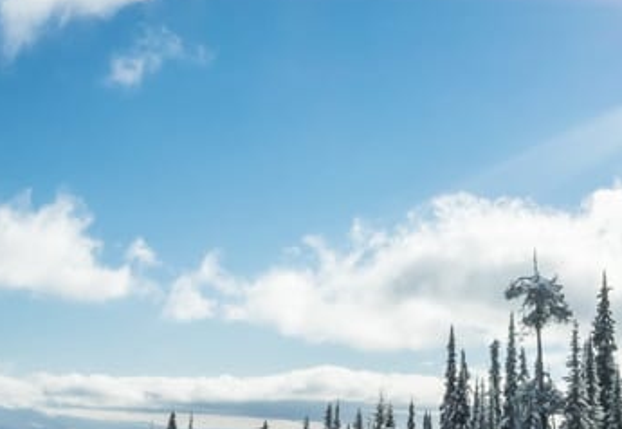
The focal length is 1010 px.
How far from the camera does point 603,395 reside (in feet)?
202

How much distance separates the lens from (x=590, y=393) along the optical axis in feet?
209

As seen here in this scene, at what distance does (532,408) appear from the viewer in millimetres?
72955

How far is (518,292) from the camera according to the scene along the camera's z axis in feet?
233

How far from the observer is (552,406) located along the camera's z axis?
229ft

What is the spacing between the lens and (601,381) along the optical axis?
64.0 metres

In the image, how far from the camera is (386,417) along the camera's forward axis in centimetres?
6396

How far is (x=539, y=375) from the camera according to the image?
71.1 metres

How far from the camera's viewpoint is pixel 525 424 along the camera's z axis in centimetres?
7350
